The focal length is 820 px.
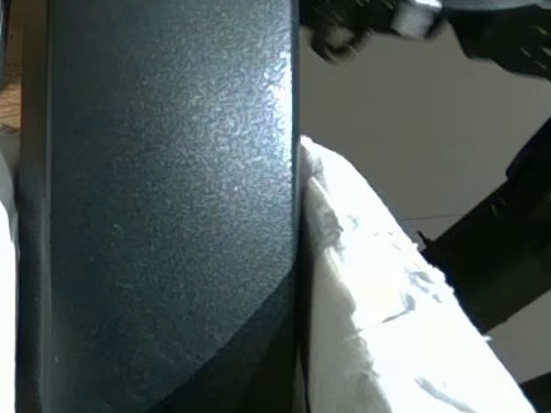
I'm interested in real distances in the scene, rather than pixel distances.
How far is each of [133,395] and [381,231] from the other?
0.033 meters

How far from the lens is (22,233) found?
9.1cm

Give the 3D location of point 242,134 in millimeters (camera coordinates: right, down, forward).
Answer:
(-4, -8, 97)

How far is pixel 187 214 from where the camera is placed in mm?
95

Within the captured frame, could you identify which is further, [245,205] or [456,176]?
[456,176]

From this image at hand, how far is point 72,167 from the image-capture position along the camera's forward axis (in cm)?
9.2

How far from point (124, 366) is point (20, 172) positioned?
0.026m

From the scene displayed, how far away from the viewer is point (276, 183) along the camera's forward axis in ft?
0.321

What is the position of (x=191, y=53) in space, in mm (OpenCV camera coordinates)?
(-10, -18, 97)

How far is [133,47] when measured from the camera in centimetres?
9.5

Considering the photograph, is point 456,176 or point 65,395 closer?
point 65,395

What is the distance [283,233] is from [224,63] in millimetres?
21

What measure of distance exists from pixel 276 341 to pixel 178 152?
0.025 meters

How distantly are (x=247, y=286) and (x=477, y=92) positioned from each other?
920mm

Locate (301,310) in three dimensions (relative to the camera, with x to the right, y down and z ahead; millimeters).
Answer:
(3, 12, 99)

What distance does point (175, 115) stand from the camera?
0.095 meters

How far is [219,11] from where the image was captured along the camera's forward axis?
0.098 meters

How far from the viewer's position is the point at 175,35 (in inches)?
3.79

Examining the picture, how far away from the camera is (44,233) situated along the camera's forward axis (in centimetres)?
9.1
